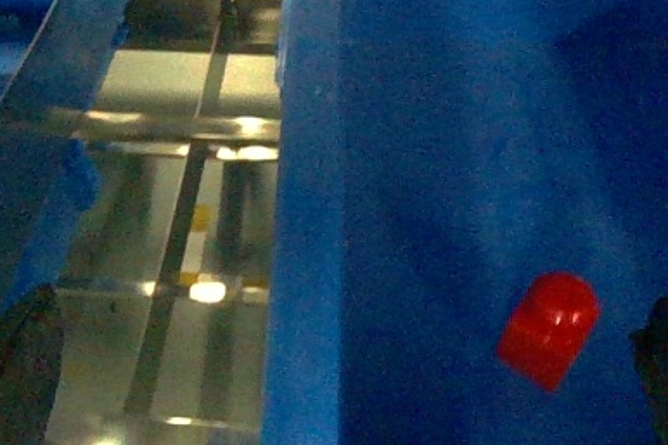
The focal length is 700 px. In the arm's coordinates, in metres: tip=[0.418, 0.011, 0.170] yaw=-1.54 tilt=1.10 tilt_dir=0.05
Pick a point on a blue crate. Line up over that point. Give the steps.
Blue crate: at (449, 160)
Spot straight below the gripper: (342, 419)
Offset right in the picture ≈ 0.071 m
Offset up in the picture ≈ 0.190 m
Picture right, in the arm's axes = (cos(yaw), sin(yaw)) = (cos(-1.54), sin(-1.54)) = (0.031, -1.000)
Picture up, in the arm's axes = (-sin(yaw), cos(yaw)) = (1.000, 0.031)
Move = offset right × picture right + offset up × picture up = 0.071 × (0.031, -1.000) + 0.190 × (1.000, 0.031) = (0.192, -0.065) m
New position = tip + move = (0.418, 0.011) + (0.192, -0.065) = (0.610, -0.054) m
Distance to move = √(0.192² + (-0.065)²) = 0.203 m
Already lined up (within 0.02 m)? 0.203 ≥ 0.02, so no
